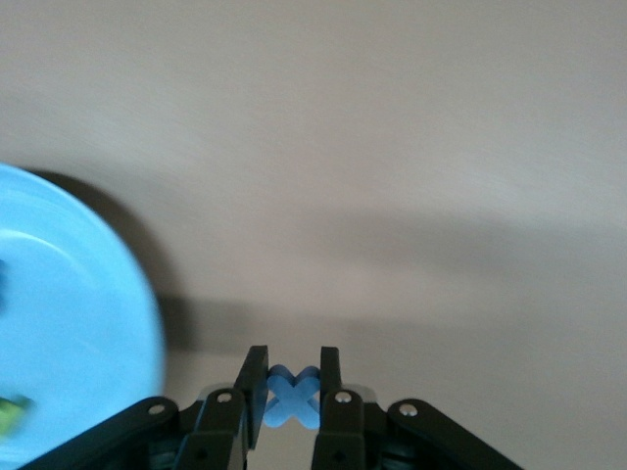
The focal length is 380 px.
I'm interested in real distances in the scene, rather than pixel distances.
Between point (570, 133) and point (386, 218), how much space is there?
11.8 centimetres

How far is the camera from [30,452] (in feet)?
0.758

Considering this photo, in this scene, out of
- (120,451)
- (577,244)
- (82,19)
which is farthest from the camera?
(577,244)

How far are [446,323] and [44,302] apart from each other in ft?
0.794

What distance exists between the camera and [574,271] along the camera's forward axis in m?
0.231

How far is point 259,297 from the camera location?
0.229 m

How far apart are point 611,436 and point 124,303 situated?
319 mm

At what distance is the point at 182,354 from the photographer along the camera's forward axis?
0.763 ft

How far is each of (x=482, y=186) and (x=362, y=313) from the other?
10.4 cm

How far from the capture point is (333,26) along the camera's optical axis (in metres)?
0.210

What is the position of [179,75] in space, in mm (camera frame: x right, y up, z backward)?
(-77, 92, -212)

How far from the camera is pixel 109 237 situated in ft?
0.644

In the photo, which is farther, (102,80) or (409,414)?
(102,80)

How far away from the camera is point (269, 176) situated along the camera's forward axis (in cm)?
22.1

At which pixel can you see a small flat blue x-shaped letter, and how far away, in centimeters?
[292,399], 14.9 centimeters

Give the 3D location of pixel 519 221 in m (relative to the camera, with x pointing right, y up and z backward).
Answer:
(0.122, 0.010, -0.227)

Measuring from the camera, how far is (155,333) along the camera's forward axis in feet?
0.672

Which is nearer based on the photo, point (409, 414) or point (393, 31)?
point (409, 414)
